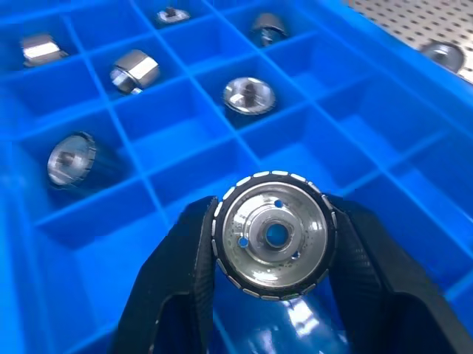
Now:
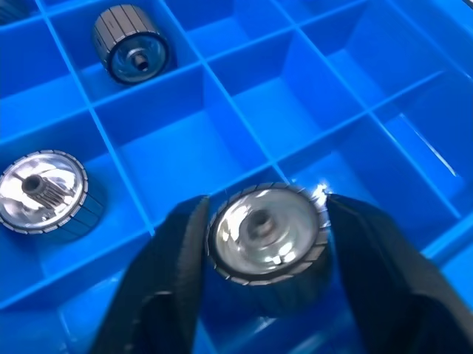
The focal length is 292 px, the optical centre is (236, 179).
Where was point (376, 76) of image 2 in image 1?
[461, 202]
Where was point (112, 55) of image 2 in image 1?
hidden
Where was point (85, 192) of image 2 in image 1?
moved
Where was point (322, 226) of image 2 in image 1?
moved
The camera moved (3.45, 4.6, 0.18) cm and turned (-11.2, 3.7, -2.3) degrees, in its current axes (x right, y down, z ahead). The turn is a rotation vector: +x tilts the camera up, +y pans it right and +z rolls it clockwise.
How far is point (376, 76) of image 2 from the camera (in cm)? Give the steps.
Match in image 1: (461, 202)
Lens distortion: small
With the camera's turn undone = (461, 202) rotated by (11.2, -3.7, 2.3) degrees = (433, 153)
Disparity in y = 153 - 76 = 77 px
Pixels from centre = 153 - 179 = -26 px
Depth = (focal length · move down - pixels from centre · move ahead) / disparity = (292 · 4.6 - (-26) · 0.18) / 77 = (1343.2 - (-4.68)) / 77 = 1347.88 / 77 = 17.5 cm
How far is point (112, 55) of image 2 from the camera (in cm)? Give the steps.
Match in image 1: hidden, so can't triangulate
Estimated depth ≈ 14.1 cm
